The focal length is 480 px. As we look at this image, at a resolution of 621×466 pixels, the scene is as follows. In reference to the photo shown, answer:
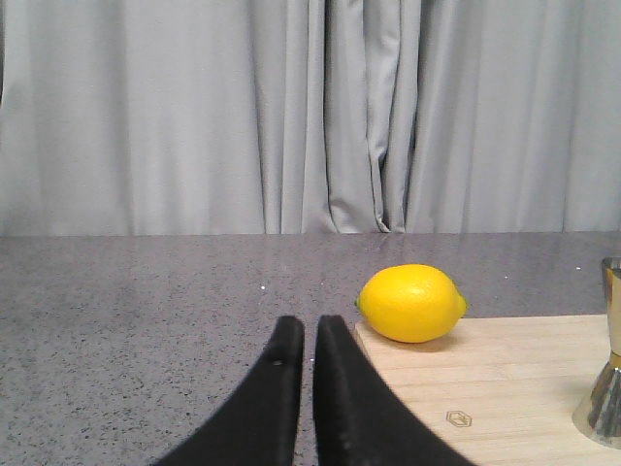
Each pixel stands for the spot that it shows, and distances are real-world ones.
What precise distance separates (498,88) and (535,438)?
60.5cm

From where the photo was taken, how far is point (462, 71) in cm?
75.3

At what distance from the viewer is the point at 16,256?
0.61 meters

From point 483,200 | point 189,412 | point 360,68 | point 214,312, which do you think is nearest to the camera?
point 189,412

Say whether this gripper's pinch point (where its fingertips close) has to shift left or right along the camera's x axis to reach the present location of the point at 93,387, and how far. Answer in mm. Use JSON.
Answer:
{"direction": "left", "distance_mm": 166}

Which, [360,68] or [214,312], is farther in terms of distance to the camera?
[360,68]

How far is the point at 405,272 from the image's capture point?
408 millimetres

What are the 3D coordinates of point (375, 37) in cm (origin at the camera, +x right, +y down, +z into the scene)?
(9.4, -25.4, 69.5)

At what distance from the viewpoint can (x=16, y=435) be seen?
12.54 inches

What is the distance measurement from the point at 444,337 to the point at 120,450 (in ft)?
0.90

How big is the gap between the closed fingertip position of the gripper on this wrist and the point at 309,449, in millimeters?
238

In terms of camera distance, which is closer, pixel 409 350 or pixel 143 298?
pixel 409 350

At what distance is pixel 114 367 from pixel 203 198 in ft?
1.18

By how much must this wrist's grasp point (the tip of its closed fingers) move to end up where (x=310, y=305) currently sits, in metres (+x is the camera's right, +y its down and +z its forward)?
(0.000, 0.068, 0.407)

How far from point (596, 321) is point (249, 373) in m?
0.50

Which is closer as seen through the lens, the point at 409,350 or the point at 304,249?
the point at 409,350

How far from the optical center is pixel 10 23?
606mm

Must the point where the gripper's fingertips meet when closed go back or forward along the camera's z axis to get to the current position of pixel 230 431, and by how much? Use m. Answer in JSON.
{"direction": "back", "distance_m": 0.048}

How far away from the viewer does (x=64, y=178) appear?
0.67 m

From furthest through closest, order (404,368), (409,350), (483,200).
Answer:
(483,200)
(409,350)
(404,368)

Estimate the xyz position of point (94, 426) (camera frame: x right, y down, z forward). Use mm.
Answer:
(-148, 145, 330)

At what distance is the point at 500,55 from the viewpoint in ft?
2.52

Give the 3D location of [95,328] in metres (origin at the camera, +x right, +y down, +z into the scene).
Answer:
(-0.202, 0.108, 0.453)

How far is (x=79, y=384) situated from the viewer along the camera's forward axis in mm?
373

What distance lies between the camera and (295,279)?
0.59 meters

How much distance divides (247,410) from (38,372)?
386 mm

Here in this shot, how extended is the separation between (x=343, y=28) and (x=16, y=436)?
0.59 m
